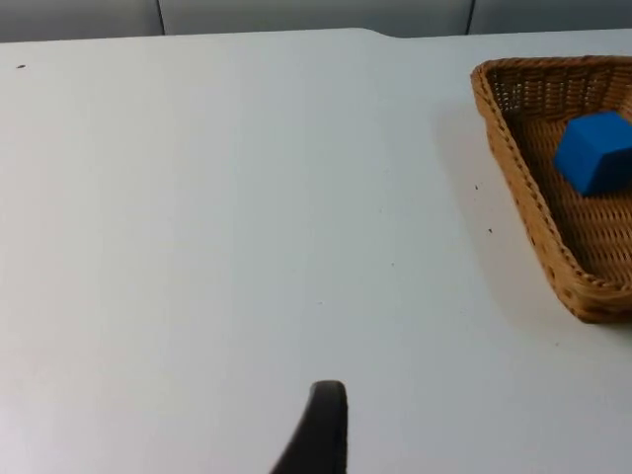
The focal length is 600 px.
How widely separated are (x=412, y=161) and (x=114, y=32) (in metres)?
0.458

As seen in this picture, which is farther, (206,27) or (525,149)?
(206,27)

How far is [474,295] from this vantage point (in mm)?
486

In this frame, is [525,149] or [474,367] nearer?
[474,367]

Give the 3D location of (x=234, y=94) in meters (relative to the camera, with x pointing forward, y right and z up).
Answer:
(0.670, -0.094, 0.169)

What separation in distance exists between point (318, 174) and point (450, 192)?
126 millimetres

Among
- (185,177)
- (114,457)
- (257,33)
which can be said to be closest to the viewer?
(114,457)

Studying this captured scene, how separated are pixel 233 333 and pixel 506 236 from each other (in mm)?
248

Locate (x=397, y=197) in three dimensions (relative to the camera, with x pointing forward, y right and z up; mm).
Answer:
(562, 72, 47)

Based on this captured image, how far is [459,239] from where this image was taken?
52.7 centimetres

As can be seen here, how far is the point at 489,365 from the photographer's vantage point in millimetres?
444

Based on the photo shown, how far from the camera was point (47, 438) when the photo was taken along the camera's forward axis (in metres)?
0.411

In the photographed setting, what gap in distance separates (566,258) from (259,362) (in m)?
0.234

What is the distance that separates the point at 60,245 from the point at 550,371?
408 mm

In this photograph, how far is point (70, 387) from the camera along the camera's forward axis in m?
0.435

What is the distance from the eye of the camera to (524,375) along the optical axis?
439 millimetres

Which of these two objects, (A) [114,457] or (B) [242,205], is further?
(B) [242,205]

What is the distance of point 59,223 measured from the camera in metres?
0.540

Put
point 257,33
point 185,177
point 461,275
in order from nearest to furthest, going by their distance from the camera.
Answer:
point 461,275, point 185,177, point 257,33

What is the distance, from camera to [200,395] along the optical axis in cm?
43.0

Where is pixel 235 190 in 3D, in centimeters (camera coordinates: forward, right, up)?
(56.9, -7.9, 5.4)

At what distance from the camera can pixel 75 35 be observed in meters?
0.798

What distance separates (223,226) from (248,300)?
0.086 metres
